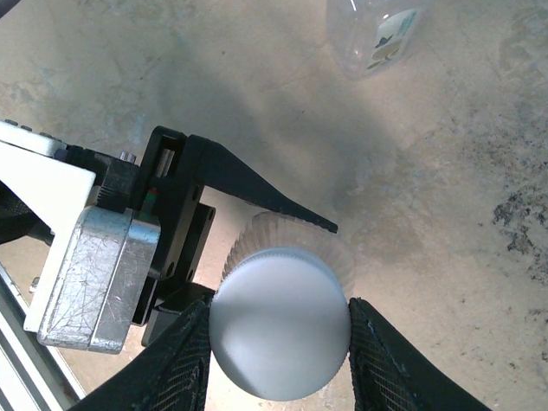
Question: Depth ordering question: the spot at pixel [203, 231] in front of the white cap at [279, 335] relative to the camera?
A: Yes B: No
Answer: B

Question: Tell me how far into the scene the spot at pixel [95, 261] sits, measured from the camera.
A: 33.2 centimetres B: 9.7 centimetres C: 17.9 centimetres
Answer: B

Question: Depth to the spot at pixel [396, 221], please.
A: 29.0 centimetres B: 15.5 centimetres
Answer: A

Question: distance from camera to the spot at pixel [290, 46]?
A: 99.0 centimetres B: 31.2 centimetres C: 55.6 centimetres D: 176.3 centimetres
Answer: B

